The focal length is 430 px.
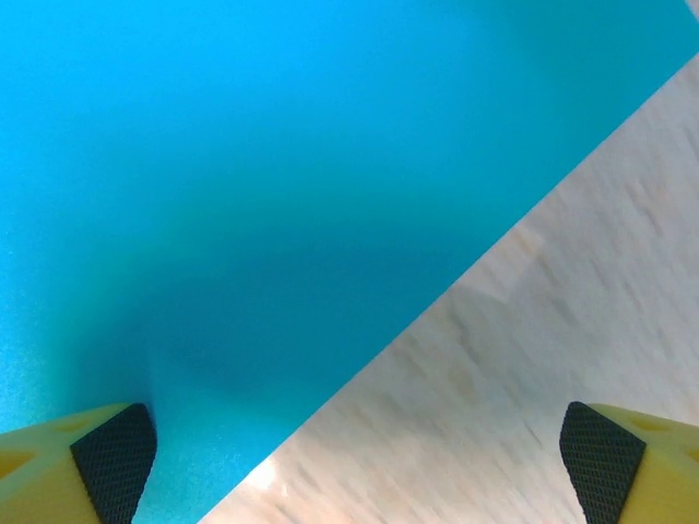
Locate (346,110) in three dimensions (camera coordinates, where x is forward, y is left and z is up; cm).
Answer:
(9.2, 0.1, 3.3)

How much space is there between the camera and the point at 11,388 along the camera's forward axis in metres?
0.090

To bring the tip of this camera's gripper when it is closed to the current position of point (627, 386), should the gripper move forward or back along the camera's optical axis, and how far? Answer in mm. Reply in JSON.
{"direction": "forward", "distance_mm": 21}

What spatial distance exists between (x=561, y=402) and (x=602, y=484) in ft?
0.109

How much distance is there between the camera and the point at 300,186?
3.65 inches

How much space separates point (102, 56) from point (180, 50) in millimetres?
15

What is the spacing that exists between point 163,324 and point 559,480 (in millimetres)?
110

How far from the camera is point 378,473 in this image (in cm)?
10.6

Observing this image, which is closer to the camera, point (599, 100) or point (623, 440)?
point (623, 440)

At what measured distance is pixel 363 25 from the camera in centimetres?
8.9

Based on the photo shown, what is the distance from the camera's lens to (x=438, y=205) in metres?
0.098

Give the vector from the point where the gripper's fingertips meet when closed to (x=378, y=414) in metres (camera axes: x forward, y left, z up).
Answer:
(0.011, -0.005, -0.001)

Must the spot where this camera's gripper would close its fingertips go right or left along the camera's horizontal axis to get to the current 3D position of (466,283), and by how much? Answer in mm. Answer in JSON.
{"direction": "right", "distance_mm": 26}

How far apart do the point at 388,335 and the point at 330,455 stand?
33 millimetres

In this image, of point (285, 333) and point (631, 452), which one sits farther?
point (285, 333)

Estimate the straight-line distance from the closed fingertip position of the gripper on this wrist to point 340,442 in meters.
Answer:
0.014

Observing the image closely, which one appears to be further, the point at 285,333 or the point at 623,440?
the point at 285,333

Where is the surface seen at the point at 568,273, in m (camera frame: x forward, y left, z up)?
(0.106, -0.054, -0.002)

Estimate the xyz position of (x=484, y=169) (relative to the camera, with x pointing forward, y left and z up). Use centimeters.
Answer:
(9.8, -3.1, 2.2)

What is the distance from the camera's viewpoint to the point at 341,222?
9.5 cm

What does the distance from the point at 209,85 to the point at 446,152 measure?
0.172 ft

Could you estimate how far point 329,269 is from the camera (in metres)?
0.096

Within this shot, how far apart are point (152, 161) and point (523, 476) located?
0.391ft

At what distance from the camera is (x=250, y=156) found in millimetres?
90

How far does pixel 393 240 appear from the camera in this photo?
3.84 inches
